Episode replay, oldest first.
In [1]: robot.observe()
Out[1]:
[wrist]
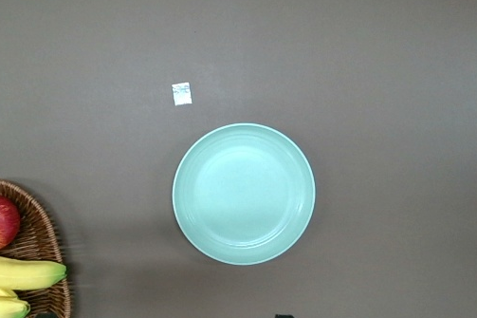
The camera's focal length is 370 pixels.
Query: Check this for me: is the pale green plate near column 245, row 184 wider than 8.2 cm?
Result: yes
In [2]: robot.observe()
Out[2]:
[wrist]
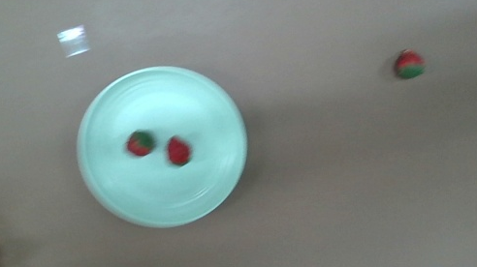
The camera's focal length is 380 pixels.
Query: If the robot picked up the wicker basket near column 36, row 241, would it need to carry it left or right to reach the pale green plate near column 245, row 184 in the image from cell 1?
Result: right
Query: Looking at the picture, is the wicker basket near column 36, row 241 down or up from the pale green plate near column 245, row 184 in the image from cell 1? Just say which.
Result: down
